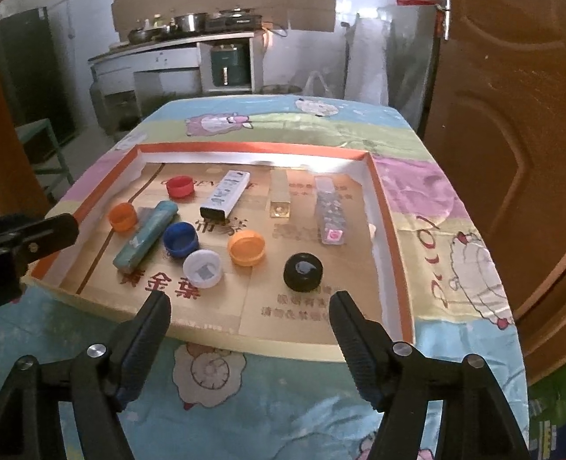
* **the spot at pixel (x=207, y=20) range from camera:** 120 centimetres
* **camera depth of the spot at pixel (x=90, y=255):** 21 centimetres
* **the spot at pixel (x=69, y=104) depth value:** 186 centimetres
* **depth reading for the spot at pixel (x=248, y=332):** 18 centimetres
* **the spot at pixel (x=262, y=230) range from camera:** 24 centimetres
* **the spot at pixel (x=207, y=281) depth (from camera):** 19 centimetres
